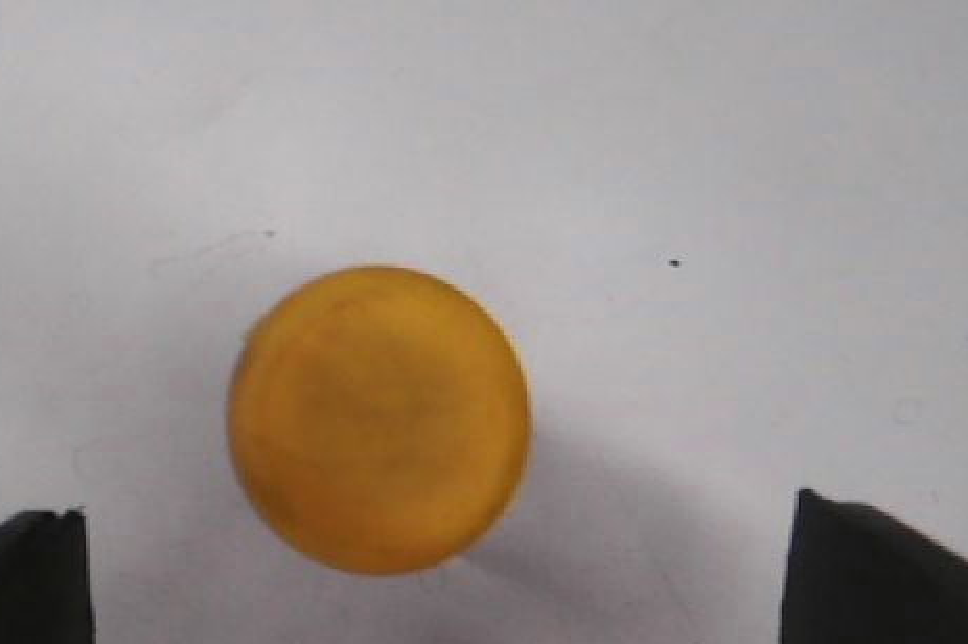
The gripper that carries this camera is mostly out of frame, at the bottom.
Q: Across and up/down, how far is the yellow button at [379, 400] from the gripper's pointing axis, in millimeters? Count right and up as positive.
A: -7, 21
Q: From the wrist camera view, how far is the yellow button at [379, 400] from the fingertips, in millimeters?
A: 29
